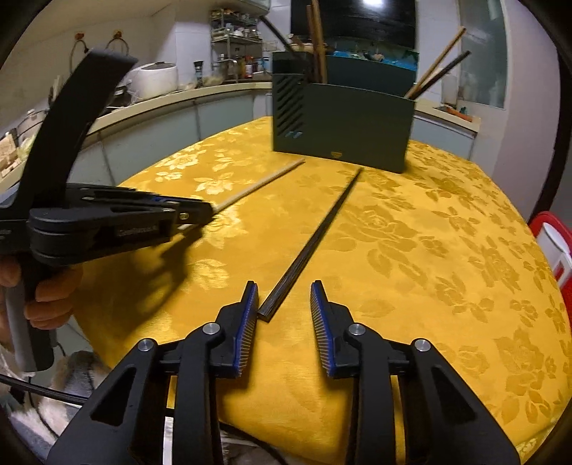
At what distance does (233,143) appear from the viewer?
0.379m

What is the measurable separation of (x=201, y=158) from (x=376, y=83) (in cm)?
29.9

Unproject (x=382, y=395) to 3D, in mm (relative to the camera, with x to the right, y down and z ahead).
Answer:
(29, 47, 47)

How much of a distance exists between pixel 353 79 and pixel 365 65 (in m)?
0.032

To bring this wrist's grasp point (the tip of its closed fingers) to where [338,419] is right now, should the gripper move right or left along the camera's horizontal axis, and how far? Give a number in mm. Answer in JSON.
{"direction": "right", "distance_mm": 24}

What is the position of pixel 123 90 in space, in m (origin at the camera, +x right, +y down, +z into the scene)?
(-0.751, -0.673, 0.646)

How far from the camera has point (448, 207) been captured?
223mm

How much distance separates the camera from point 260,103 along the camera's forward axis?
108.0cm

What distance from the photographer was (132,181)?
27.1cm

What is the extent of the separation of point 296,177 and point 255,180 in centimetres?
5.0

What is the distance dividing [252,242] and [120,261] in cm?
11.7

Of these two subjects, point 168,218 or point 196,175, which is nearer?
point 168,218

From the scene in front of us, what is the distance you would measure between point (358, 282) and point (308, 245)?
47 mm

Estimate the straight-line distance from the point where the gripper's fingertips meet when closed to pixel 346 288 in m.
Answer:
0.040

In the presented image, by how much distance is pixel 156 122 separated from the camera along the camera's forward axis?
61.0 cm

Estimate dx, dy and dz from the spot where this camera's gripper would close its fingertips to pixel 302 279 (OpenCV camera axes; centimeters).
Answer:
(1.1, -0.8, 1.4)

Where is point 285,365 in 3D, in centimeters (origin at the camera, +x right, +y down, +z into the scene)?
(0.1, 6.6, 9.8)

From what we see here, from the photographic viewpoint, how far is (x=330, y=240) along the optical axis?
17.2 cm

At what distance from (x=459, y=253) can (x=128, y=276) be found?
0.937ft

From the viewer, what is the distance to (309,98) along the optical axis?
26.8cm

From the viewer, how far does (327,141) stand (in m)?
0.301

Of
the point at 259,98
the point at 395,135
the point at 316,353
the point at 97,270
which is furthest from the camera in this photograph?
the point at 259,98

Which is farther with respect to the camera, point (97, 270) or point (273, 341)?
point (97, 270)

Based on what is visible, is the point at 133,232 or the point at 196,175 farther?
the point at 196,175

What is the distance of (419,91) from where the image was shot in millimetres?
208

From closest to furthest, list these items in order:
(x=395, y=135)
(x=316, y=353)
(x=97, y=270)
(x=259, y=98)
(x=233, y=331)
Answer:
(x=233, y=331)
(x=316, y=353)
(x=97, y=270)
(x=395, y=135)
(x=259, y=98)

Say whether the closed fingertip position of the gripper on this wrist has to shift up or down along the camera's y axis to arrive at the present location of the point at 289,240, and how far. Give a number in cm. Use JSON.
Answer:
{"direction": "up", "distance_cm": 3.2}
